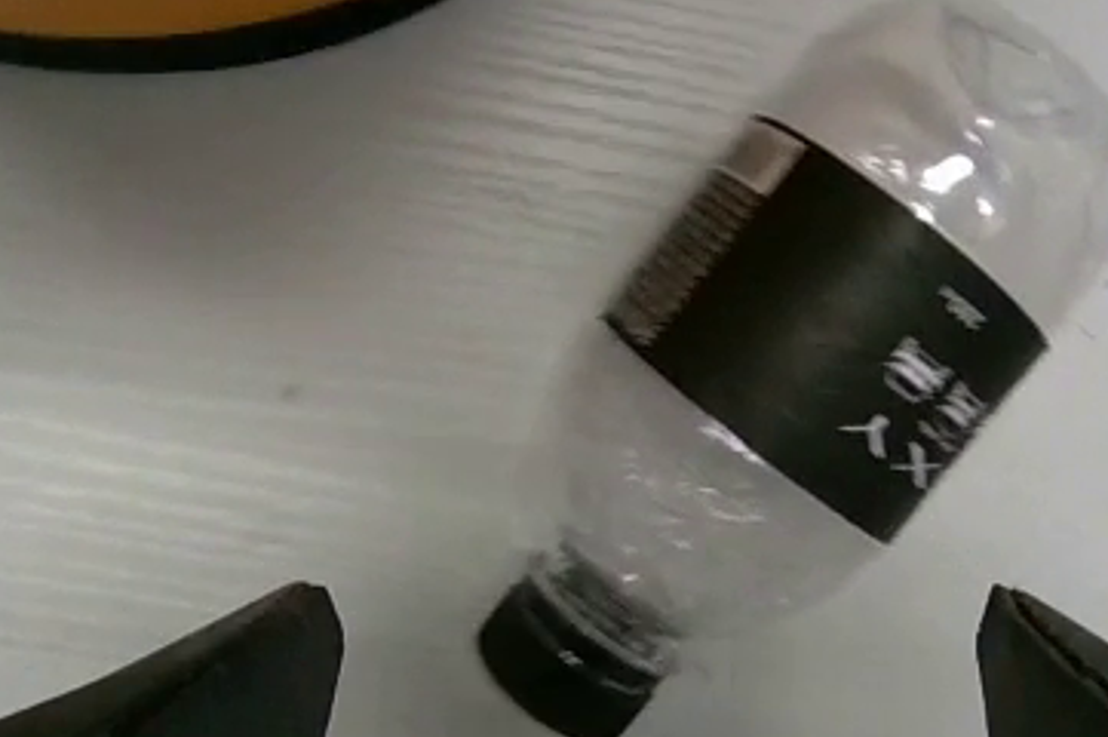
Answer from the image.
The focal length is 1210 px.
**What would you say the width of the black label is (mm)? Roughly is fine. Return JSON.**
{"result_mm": 57}

